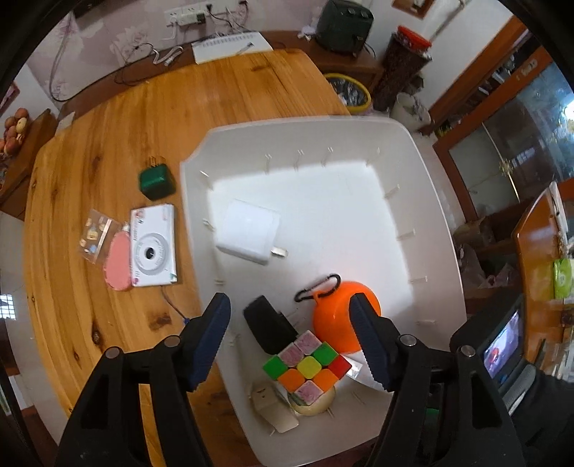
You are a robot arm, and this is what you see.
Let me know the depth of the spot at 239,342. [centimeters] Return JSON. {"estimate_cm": 21.6}
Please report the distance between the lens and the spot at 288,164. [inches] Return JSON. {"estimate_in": 10.1}
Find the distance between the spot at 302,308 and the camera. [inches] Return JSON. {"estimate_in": 9.3}
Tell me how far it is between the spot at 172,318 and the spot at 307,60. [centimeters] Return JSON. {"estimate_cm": 49.4}
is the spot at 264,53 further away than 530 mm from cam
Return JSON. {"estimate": false}
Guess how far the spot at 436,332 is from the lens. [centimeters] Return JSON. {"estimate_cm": 21.5}
